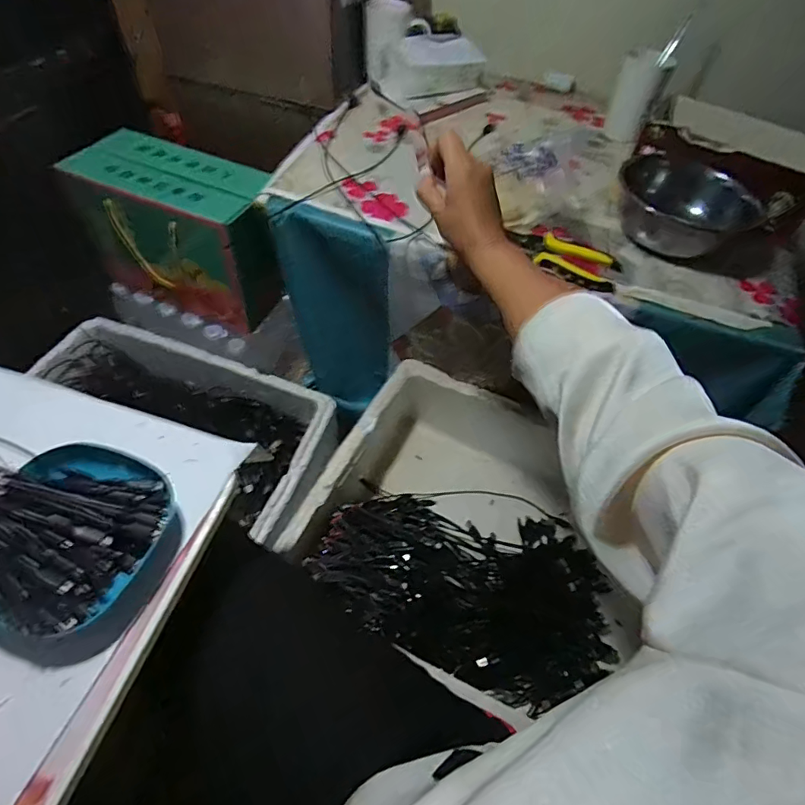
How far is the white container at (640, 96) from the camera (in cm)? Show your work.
Endpoints: (656, 50), (611, 140)
True size ≈ 16.7 cm
Size in the image = √((656 − 611)² + (140 − 50)²) = 101 px
Focal length ≈ 490 px
Distance from the camera = focal length × true size ÷ size in the image = 490 × 16.7 ÷ 101 = 81.0 cm
